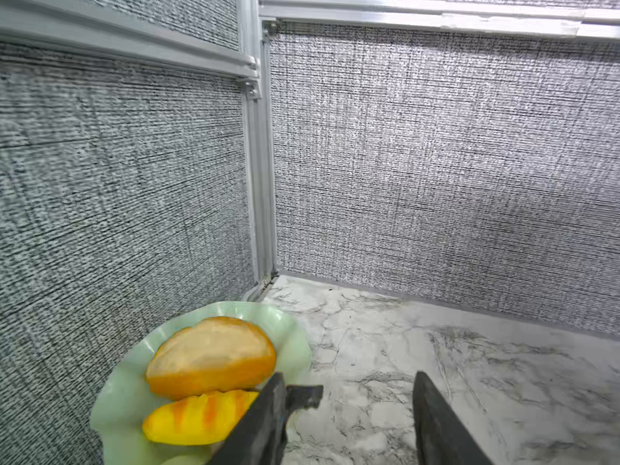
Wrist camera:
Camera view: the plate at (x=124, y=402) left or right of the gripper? left
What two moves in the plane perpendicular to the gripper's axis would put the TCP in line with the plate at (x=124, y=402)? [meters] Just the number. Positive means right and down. [-0.241, 0.191]
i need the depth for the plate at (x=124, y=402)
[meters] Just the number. 0.283
